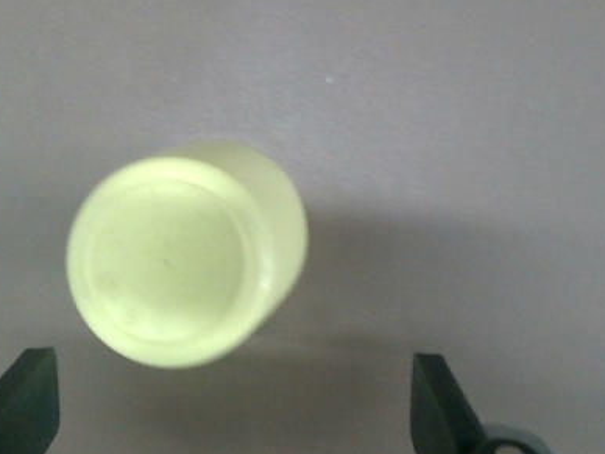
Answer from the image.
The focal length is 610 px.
For a 80 mm opening, is the yellow cup narrow enough?
1: Yes
2: No
1
